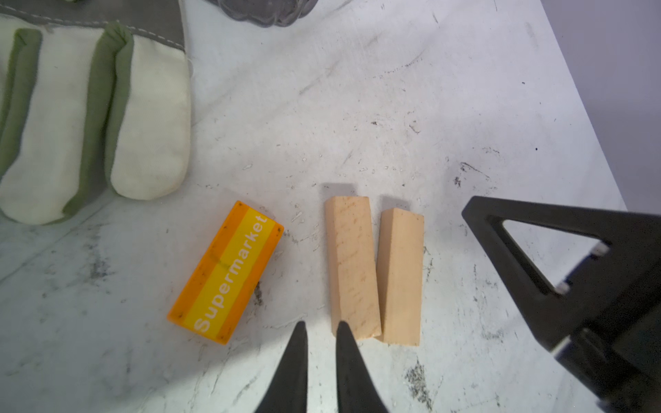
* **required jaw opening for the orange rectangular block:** 3 cm
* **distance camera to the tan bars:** 13 cm
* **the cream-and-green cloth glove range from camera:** 11 cm
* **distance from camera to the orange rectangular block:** 11 cm
